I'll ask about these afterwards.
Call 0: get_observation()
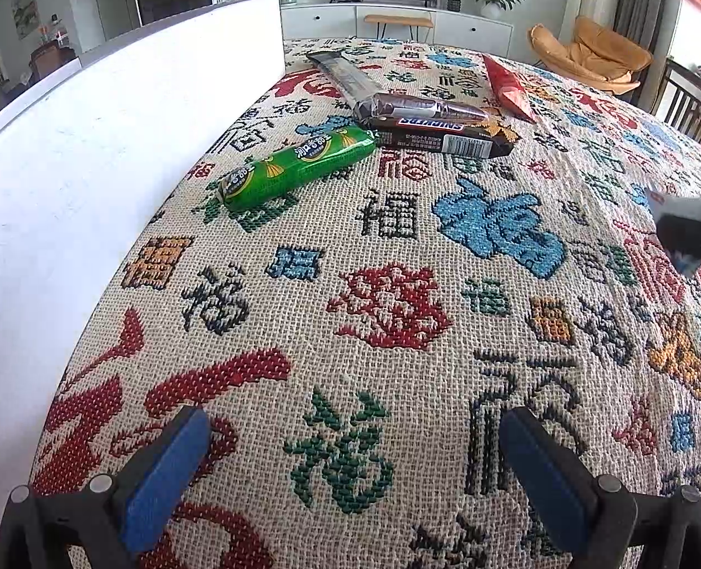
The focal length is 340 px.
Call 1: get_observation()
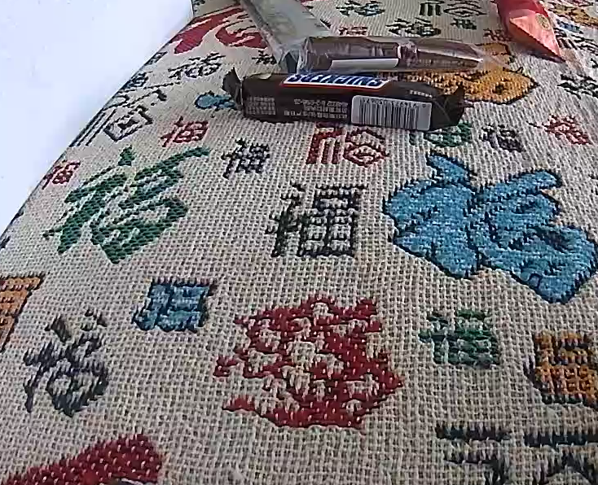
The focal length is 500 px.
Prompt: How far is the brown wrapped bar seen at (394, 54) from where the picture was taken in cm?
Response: 23.2 cm

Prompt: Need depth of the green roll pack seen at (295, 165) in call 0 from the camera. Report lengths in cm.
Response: 16.8 cm

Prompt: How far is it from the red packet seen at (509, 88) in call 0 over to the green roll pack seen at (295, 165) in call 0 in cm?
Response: 22.9 cm

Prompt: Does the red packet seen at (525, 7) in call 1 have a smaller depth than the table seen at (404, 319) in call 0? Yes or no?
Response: no

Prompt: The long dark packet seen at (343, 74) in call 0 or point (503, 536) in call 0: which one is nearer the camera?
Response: point (503, 536) in call 0

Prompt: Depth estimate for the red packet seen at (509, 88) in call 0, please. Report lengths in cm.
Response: 25.4 cm

